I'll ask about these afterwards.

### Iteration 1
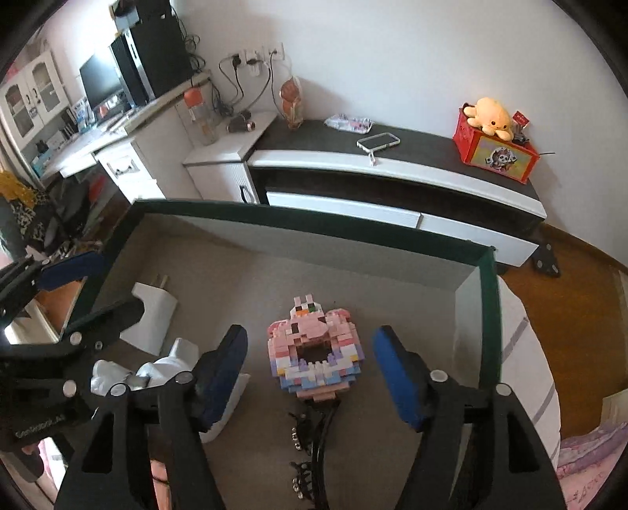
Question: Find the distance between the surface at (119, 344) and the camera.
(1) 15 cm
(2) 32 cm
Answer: (1)

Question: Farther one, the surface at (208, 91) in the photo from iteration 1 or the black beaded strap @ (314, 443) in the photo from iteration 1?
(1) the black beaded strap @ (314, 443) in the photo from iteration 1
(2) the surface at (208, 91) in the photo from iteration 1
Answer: (2)


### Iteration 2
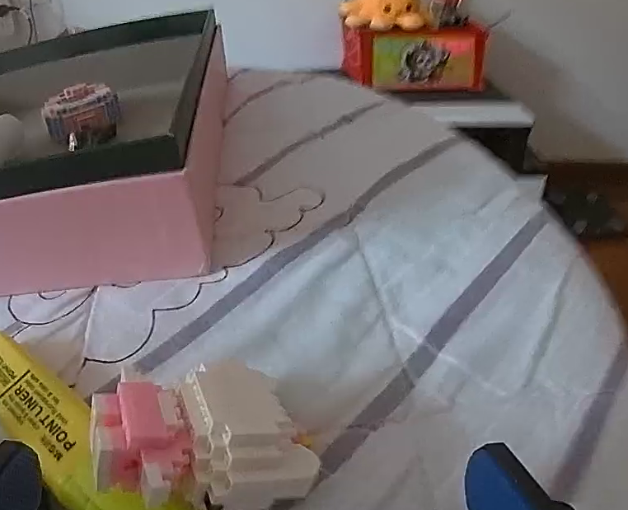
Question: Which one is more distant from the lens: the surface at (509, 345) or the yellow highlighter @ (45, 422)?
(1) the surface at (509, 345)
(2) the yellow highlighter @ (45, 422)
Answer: (1)

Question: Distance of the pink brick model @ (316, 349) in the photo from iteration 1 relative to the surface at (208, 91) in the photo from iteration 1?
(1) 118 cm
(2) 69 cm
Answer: (1)


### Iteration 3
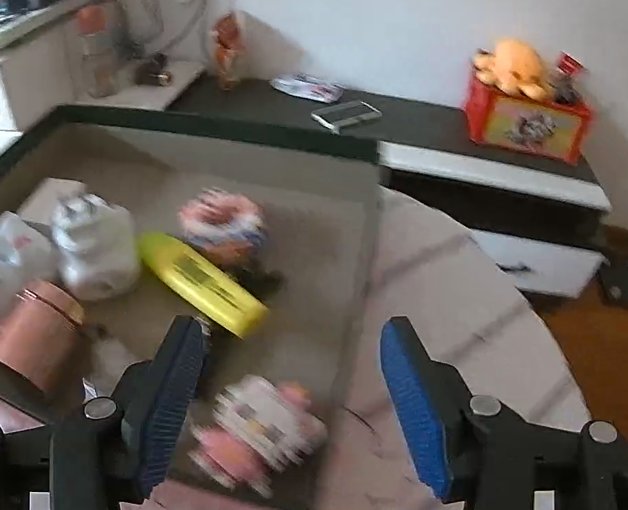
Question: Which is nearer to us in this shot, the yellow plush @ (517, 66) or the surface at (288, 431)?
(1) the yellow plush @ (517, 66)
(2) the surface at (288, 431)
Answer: (2)

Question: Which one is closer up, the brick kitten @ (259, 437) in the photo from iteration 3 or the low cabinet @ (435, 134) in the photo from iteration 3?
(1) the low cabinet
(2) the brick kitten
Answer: (2)

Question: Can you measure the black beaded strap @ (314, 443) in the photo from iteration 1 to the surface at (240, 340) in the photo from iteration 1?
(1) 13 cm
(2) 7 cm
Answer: (2)


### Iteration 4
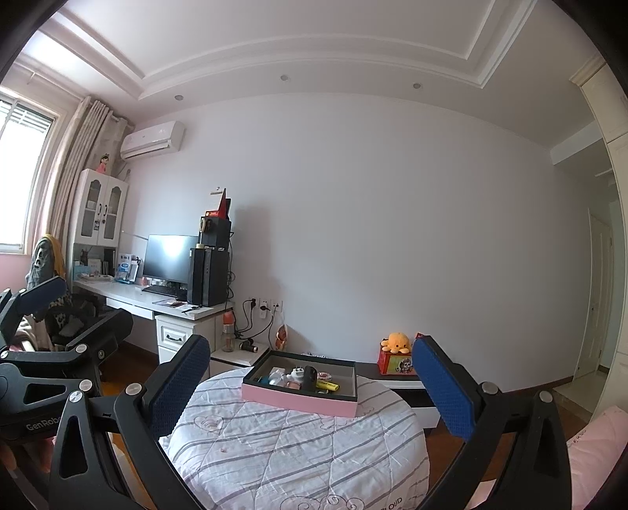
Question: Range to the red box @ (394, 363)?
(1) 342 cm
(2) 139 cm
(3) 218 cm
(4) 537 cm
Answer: (2)

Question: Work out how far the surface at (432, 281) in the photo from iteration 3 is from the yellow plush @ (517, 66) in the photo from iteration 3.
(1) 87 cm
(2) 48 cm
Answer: (1)

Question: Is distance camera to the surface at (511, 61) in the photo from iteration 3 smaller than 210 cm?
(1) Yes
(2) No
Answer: (1)

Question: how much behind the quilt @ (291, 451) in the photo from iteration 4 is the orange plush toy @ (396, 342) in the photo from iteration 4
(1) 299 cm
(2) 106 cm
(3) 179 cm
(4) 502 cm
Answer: (2)

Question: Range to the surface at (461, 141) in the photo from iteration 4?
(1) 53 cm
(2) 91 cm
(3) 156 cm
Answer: (3)

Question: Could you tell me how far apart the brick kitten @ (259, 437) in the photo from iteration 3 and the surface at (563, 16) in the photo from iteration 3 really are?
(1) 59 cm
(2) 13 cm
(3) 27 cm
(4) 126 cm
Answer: (4)

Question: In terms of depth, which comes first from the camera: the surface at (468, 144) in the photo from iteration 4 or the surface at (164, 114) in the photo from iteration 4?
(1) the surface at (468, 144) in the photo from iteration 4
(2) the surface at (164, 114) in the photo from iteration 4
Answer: (1)

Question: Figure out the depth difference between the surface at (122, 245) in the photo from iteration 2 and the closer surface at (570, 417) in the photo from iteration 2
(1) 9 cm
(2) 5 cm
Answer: (2)

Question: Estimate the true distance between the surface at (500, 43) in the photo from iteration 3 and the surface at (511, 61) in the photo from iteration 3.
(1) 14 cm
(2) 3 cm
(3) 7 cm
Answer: (3)

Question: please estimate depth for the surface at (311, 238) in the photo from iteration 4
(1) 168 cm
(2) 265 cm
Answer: (1)

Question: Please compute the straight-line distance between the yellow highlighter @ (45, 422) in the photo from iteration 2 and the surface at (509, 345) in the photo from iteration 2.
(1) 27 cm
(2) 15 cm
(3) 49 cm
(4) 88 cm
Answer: (2)

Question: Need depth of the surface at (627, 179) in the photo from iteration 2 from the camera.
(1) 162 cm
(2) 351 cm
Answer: (1)

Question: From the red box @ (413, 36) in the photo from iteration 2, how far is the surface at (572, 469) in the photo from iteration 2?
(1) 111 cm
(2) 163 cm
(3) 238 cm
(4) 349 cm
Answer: (1)

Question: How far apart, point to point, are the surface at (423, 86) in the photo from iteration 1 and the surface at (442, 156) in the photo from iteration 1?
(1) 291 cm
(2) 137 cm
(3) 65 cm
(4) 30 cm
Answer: (4)

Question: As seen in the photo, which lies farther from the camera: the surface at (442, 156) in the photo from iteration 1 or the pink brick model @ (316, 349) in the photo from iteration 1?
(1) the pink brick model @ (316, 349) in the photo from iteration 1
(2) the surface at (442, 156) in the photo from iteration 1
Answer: (2)

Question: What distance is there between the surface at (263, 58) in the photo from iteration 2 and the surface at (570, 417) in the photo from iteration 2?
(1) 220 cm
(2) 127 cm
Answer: (2)

